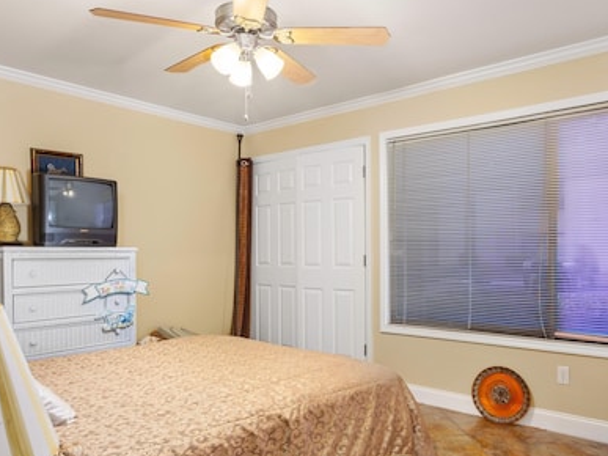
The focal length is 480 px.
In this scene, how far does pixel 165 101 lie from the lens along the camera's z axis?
4.16 metres

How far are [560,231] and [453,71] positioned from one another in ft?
4.45

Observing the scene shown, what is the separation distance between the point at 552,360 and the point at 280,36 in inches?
105

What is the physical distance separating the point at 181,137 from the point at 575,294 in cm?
349

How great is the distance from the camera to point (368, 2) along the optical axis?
248 centimetres

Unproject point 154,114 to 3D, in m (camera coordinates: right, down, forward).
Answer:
(-1.33, -1.01, 4.30)

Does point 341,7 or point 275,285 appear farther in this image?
point 275,285

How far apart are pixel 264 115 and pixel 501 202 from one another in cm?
233

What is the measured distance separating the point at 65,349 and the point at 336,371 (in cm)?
207

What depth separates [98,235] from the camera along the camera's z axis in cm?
360

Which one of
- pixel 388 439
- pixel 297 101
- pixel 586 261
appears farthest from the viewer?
pixel 297 101

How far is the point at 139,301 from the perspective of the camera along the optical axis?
4.06 metres

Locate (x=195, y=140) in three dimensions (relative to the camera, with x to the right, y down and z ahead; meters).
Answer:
(-1.04, -0.84, 4.63)

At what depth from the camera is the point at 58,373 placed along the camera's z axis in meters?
2.26

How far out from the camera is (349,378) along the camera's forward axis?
2205mm

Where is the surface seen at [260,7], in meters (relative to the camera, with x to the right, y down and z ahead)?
(-0.18, -0.89, 1.95)

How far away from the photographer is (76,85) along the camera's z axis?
3747mm

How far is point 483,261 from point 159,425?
2.65 metres

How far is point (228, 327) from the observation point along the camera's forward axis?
487 cm

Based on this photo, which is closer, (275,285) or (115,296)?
(115,296)

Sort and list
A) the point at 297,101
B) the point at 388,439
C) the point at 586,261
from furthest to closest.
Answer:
the point at 297,101 > the point at 586,261 > the point at 388,439

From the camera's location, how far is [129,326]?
3695 millimetres

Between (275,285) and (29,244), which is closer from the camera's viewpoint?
(29,244)
